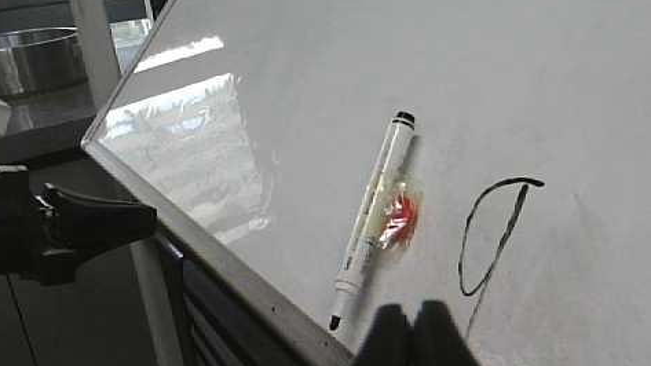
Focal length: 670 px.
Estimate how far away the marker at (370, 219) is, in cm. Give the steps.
Actual size: about 13.7 cm
Endpoints: (334, 329), (407, 112)
Size in pixels = sqrt((407 - 334)^2 + (329 - 112)^2) = 229 px
Depth = focal length * actual size / size in pixels = 670 * 13.7 / 229 = 40.1 cm
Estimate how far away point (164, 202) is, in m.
0.635
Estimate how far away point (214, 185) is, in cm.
58.7
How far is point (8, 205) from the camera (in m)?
0.418
